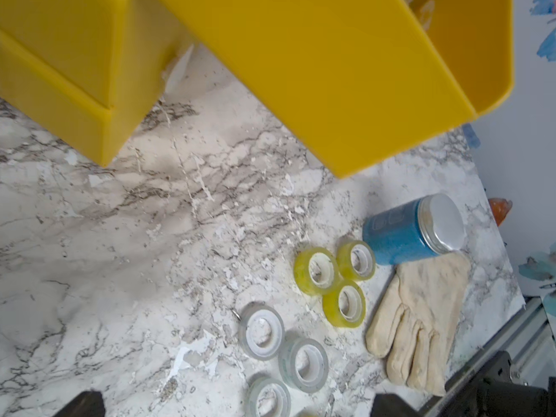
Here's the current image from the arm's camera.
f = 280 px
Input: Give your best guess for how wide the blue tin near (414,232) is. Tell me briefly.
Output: Width-wise, the blue tin near (414,232) comes in at 60 millimeters.
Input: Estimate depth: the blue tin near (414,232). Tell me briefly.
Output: The range from the camera to the blue tin near (414,232) is 306 millimeters.
